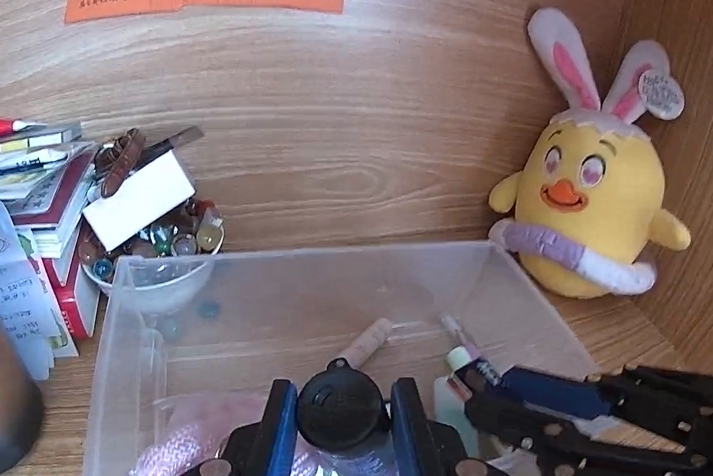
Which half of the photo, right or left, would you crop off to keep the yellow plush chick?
left

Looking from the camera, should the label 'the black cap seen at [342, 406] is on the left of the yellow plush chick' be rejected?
no

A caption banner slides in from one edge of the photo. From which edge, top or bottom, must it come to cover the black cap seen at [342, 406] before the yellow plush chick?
bottom

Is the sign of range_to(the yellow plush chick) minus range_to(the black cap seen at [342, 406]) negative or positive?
positive

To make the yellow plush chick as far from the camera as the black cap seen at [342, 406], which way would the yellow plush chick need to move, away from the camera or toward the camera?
toward the camera

